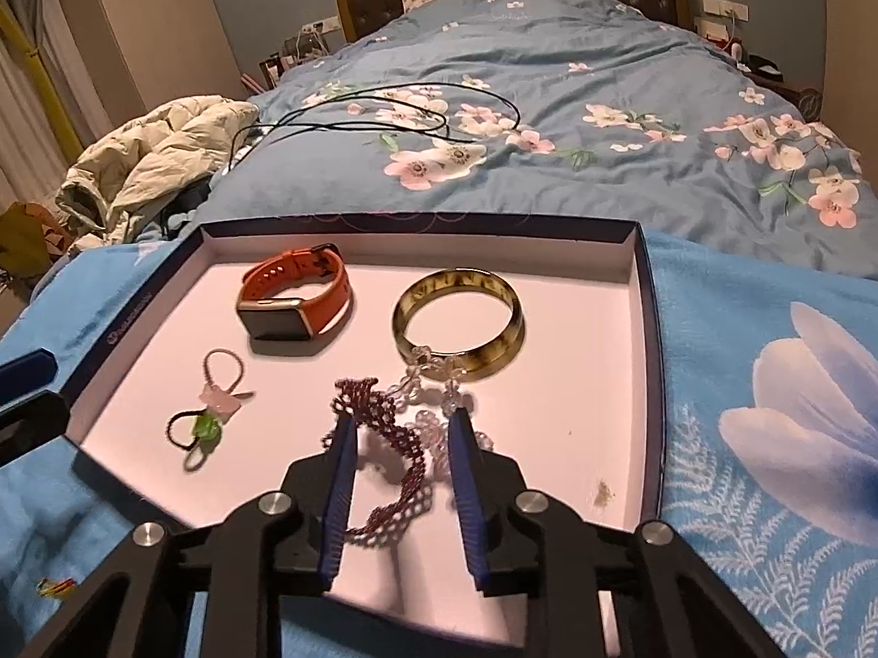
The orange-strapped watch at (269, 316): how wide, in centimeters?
Roughly 6.2 centimeters.
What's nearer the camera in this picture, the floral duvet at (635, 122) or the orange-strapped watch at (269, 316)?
The orange-strapped watch.
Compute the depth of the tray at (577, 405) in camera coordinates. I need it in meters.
Roughly 0.157 meters.
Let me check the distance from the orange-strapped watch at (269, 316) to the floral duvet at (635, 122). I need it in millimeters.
Roughly 686 millimeters.
